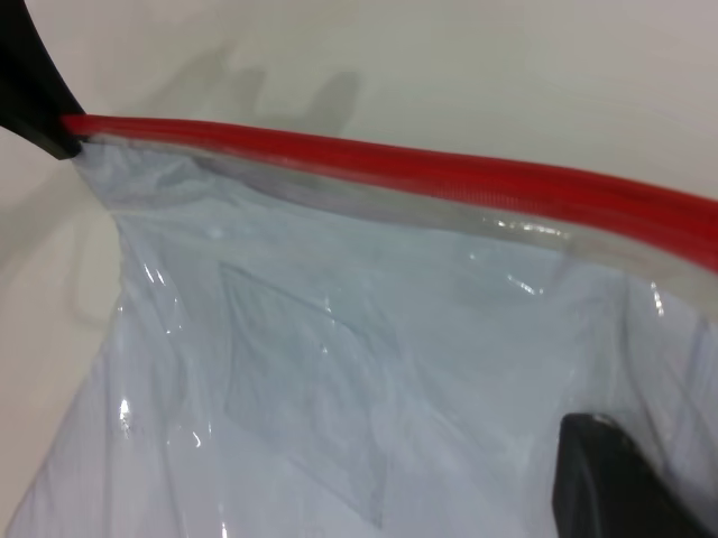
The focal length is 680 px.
Is the spot at pixel (462, 44) in front of the spot at pixel (698, 85), as seen from the camera?
=> nope
Find the real distance, not the image one, between the spot at pixel (174, 104) and the spot at pixel (120, 29).
=> approx. 0.118 m
Nearer to camera: the spot at pixel (318, 20), or the spot at pixel (607, 48)?
=> the spot at pixel (607, 48)
From where this photo was taken, how far away is the spot at pixel (174, 104)?
=> approx. 0.406 m
At what distance from the camera does the spot at pixel (120, 29) appear?
=> approx. 0.481 m
